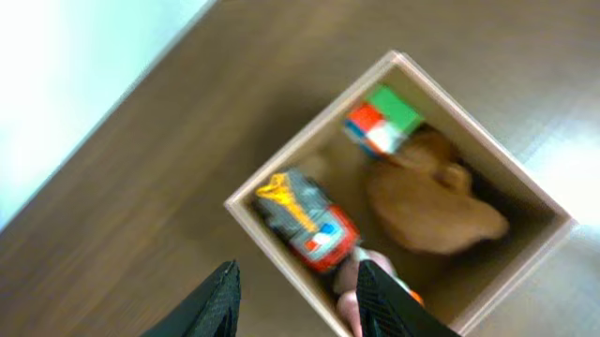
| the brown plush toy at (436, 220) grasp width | 9 centimetres |
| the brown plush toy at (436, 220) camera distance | 25 centimetres |
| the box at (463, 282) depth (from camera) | 27 centimetres |
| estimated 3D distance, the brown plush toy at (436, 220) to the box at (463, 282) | 7 centimetres |
